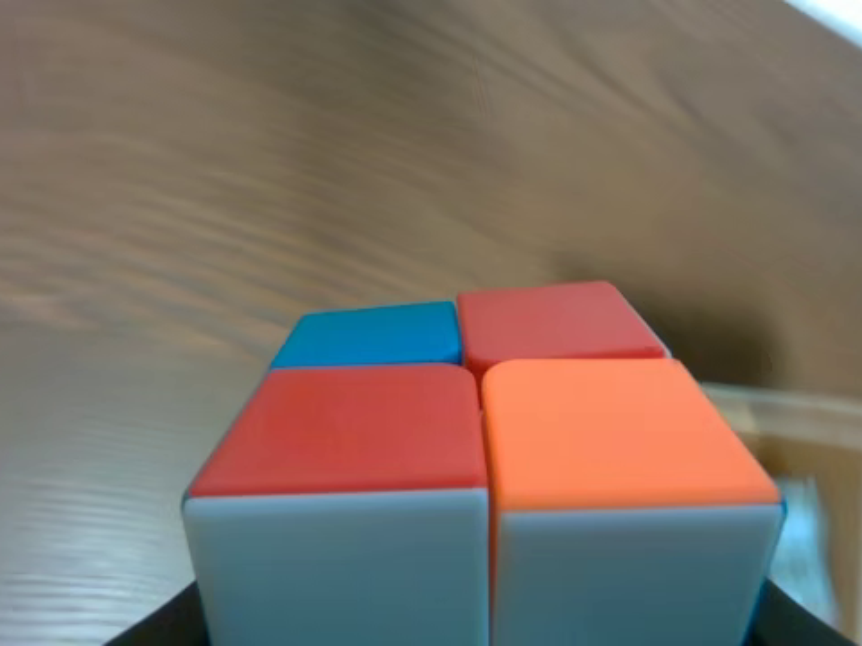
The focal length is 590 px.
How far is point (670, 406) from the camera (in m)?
0.064
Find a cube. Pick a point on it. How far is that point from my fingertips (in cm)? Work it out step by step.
Where the fingertips would meet: at (470, 530), depth ≈ 9.5 cm
Cube: at (334, 510), depth ≈ 5.1 cm
Ahead = object depth - fingertip depth = 5.1 - 9.5 = -4.4 cm
Right of the fingertips ≈ -1.1 cm
Down from the fingertips ≈ -1.7 cm
Straight-line distance = sqrt(ahead^2 + right^2 + down^2) = sqrt((-4.4)^2 + (-1.1)^2 + (-1.7)^2) = 4.8 cm
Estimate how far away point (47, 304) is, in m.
0.266
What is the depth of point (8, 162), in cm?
26.1
